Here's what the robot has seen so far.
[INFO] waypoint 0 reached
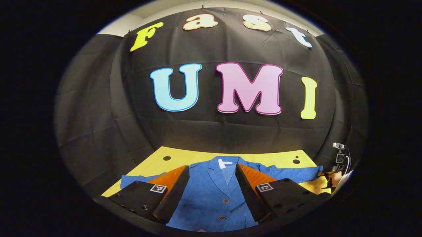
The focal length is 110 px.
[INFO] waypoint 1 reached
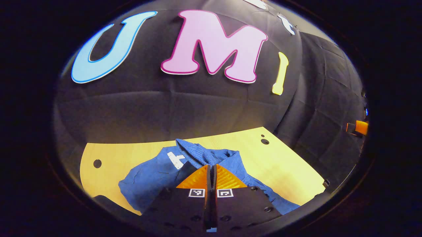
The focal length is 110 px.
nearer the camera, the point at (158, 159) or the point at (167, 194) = The point at (167, 194)
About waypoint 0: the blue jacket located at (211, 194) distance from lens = 347 mm
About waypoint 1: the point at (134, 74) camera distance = 218 mm
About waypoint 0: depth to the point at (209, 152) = 716 mm
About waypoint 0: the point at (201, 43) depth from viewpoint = 444 mm
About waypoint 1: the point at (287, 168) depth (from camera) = 360 mm
